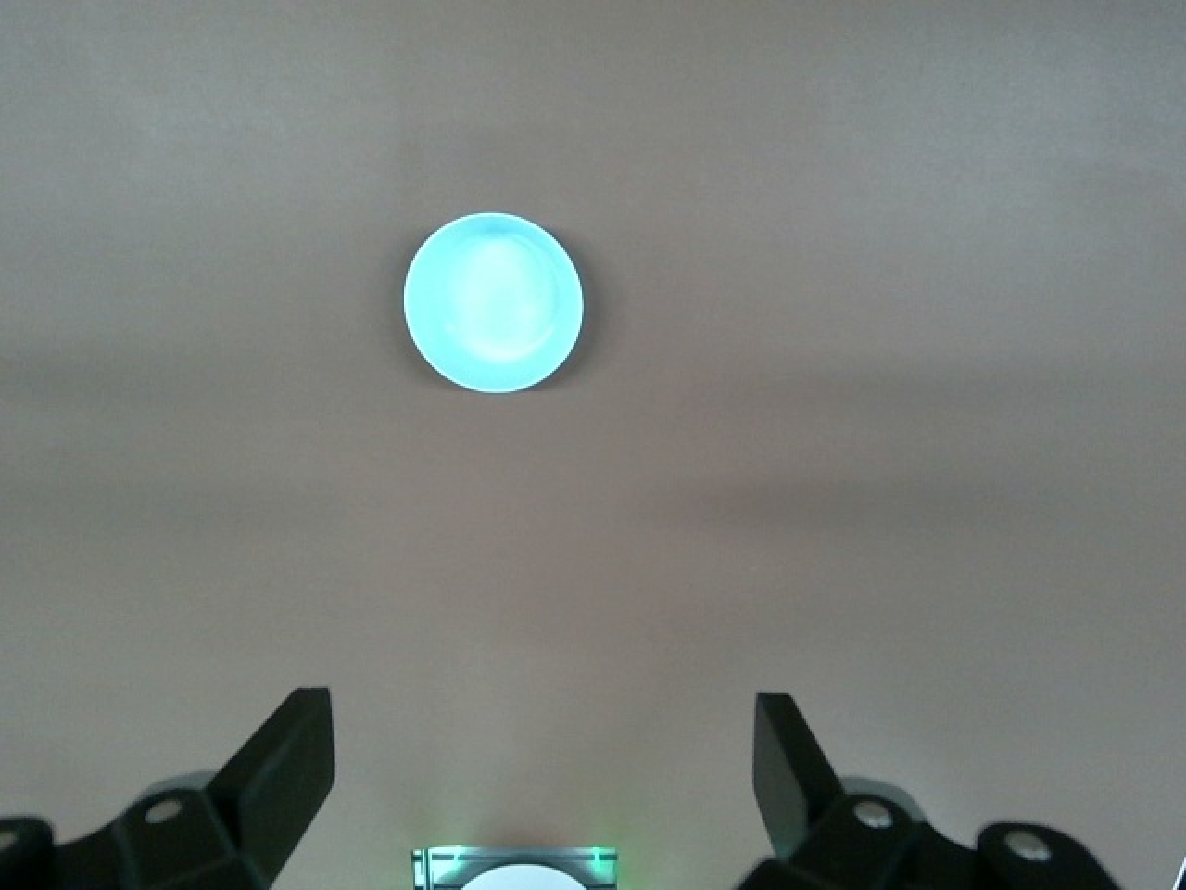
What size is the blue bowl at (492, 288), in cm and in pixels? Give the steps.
True span ≈ 12.1 cm
Opposite edges: (493, 214), (493, 392)
Apparent span = 392 - 214 = 178 px
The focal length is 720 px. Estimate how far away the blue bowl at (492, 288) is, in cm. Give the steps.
Distance = focal length × true span / apparent span = 720 × 12.1 / 178 = 48.9 cm
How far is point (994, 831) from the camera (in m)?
0.100
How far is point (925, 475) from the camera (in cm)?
57.7
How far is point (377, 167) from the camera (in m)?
0.494
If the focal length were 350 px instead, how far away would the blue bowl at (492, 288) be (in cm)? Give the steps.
Distance = focal length × true span / apparent span = 350 × 12.1 / 178 = 23.8 cm
